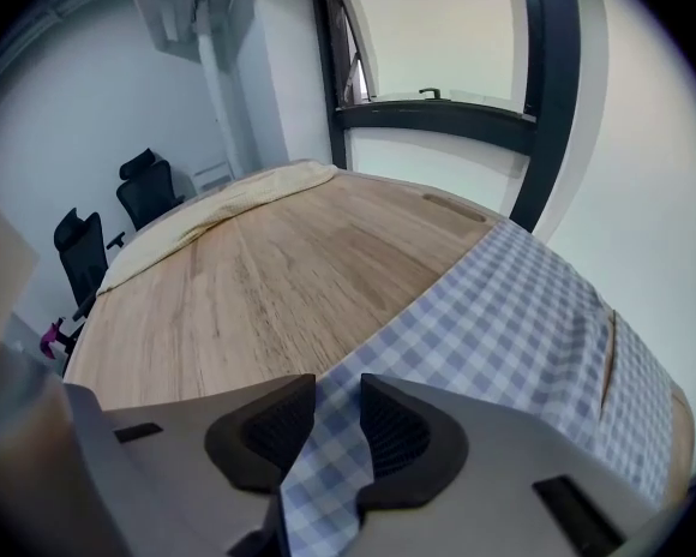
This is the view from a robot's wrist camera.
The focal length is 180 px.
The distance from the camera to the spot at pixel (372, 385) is 3.6 inches.
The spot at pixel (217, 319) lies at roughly 5.7 inches from the camera.
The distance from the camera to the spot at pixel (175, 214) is 15.8 inches.
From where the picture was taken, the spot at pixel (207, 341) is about 5.1 inches away.
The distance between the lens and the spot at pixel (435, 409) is 2.4 inches.
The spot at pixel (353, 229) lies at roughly 9.2 inches from the camera.
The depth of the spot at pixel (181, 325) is 5.5 inches.
